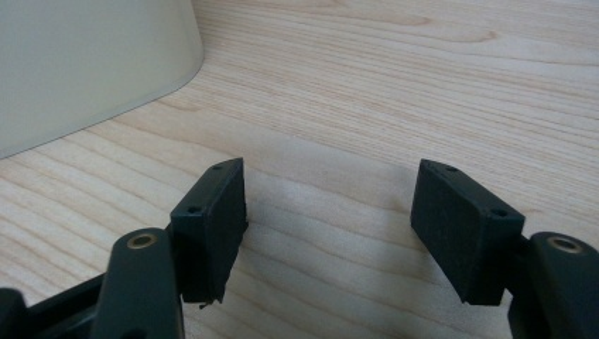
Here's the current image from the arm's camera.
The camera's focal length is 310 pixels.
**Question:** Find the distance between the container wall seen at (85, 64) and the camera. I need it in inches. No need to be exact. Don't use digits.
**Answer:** Four inches

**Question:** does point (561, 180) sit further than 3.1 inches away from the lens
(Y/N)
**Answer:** Y

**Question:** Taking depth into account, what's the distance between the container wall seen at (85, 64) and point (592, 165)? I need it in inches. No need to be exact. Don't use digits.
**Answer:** Eight inches

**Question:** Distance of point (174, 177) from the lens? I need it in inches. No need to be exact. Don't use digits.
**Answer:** Five inches

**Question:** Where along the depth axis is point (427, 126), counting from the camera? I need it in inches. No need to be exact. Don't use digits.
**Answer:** Five inches

